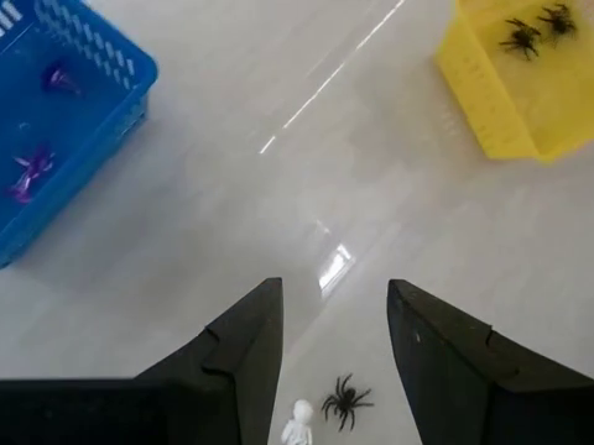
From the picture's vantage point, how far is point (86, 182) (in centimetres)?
24.1

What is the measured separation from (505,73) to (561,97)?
4.8 centimetres

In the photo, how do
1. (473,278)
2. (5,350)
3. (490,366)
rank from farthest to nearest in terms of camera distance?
(473,278) > (5,350) > (490,366)

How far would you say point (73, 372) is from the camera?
234 millimetres

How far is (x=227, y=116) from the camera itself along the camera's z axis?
0.260 meters

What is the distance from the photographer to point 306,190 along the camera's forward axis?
0.264m

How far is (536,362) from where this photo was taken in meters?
0.063

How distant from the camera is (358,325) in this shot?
26.2 centimetres

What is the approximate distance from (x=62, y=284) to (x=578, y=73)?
0.388 metres

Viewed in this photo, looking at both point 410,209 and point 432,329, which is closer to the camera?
point 432,329

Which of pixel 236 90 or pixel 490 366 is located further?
pixel 236 90

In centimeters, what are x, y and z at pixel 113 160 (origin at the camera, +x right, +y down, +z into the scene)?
(-11.3, -3.8, 24.7)

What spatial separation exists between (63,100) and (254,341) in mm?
239

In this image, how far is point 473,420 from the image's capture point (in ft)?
0.208

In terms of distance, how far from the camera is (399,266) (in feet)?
0.883

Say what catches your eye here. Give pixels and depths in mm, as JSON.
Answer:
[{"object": "spider", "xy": [343, 399], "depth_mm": 255}, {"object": "blue basket", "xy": [87, 74], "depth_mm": 244}]

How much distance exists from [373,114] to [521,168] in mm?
117

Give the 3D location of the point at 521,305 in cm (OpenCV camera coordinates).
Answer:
(15.9, 5.9, 28.0)
